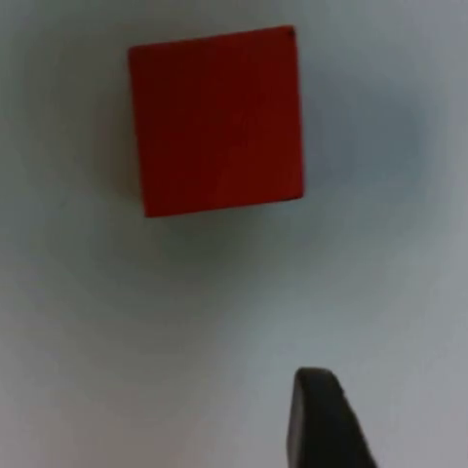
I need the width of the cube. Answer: approximately 50 millimeters
